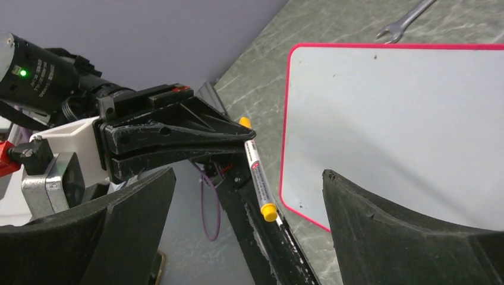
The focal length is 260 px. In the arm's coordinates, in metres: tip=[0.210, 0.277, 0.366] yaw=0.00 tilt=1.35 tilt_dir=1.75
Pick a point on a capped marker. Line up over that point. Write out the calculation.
Capped marker: pixel (258, 178)
Spot straight below the gripper: (390, 225)
Offset right in the picture: about -0.023 m
Offset up in the picture: about 0.010 m
Picture right, in the arm's axes = (cos(yaw), sin(yaw)) = (cos(0.00), sin(0.00)) = (1.000, 0.000)
Picture up, in the arm's axes = (-sin(yaw), cos(yaw)) = (0.000, 1.000)
Move = offset right * picture right + offset up * picture up = -0.023 * (1.000, 0.000) + 0.010 * (0.000, 1.000) = (-0.023, 0.010) m
Target = tip + move = (0.210, 0.277) + (-0.023, 0.010) = (0.187, 0.287) m
Length of the move = sqrt((-0.023)^2 + 0.010^2) = 0.025 m
Already lined up (within 0.02 m)? 0.025 >= 0.02, so no
